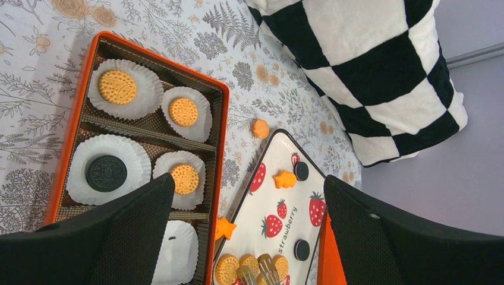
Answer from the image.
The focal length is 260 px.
Input: Is the strawberry-print plate seen at (279,217) closer to the camera or farther from it than the golden round cookie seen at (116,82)?
Output: farther
Input: Camera-relative depth: does the tray seen at (156,142) move closer or farther to get to the strawberry-print plate seen at (279,217)?
Output: farther
Input: Considering only the image's vertical axis, to reach the tray seen at (156,142), which way does the strawberry-print plate seen at (279,217) need to move?
Output: up
Input: is the robot hand on the right or left of the strawberry-print plate seen at (279,217) in this shot?
Output: left
